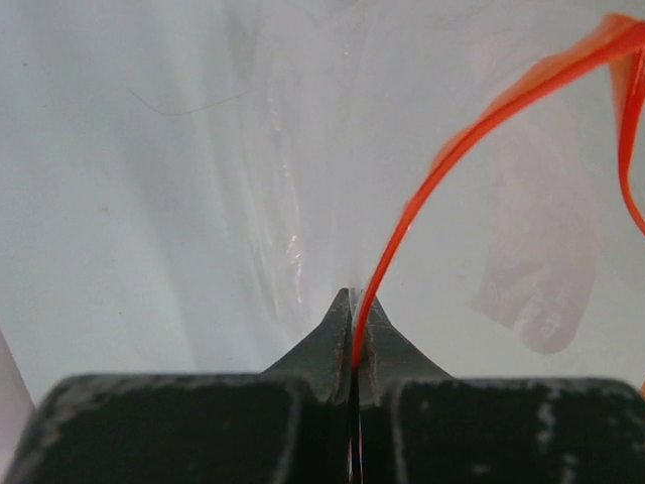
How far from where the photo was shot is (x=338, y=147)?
0.326 m

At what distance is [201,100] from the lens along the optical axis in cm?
34.4

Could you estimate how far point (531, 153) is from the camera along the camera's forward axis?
0.953ft

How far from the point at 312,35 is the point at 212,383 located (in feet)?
1.031

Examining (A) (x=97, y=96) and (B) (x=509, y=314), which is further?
(A) (x=97, y=96)

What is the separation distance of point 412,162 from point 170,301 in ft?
0.828

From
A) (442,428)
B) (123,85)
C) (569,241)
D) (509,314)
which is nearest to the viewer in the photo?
(442,428)

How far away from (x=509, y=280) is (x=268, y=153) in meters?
0.211

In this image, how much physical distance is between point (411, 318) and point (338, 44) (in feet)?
0.708

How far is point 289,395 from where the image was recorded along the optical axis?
0.113 feet

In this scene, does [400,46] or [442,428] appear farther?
[400,46]

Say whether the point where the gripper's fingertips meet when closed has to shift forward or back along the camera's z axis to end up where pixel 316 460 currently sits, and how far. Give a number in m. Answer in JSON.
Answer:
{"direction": "back", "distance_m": 0.098}

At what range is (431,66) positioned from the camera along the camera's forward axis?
292 mm

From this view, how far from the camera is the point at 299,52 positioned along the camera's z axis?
1.029 ft

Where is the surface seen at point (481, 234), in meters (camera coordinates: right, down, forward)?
(0.120, -0.006, 0.317)

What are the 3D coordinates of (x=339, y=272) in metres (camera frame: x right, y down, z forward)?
(0.014, 0.025, 0.357)

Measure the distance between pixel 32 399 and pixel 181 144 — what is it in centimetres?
34.9

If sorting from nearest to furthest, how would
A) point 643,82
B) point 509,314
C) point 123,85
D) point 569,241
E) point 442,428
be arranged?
point 442,428 → point 643,82 → point 569,241 → point 509,314 → point 123,85

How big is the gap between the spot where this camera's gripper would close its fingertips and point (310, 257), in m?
0.212

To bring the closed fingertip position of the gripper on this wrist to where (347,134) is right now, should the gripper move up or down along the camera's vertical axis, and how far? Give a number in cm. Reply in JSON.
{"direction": "up", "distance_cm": 9.9}

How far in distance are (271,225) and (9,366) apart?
0.374 metres

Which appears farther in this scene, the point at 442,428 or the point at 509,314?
the point at 509,314

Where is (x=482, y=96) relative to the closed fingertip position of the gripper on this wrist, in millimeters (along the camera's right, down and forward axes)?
(97, -119, 140)

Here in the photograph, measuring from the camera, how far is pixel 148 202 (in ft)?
1.261

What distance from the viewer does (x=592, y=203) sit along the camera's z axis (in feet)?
0.948

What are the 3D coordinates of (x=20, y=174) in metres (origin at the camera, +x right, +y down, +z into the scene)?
(-0.268, -0.060, 0.411)

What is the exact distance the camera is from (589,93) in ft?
0.883
